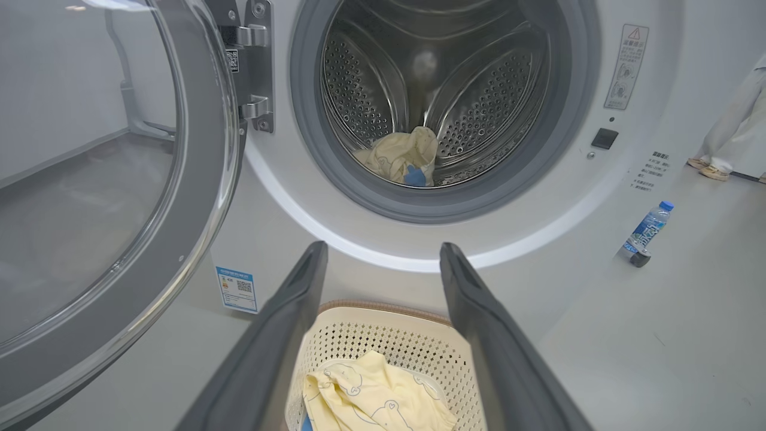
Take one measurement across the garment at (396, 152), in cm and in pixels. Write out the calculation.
Real size ≈ 12.8 cm
Edge pixels: (360, 149), (435, 157)
Size in pixels = √((435 - 360)² + (157 - 149)²) = 75 px
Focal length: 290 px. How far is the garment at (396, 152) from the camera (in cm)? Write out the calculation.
Depth = focal length × real size / size in pixels = 290 × 12.8 / 75 = 49.5 cm
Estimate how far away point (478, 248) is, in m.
0.44
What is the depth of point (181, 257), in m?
0.22
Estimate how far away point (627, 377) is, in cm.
63.2
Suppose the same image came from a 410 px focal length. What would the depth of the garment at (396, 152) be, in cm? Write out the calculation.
Depth = focal length × real size / size in pixels = 410 × 12.8 / 75 = 70.0 cm
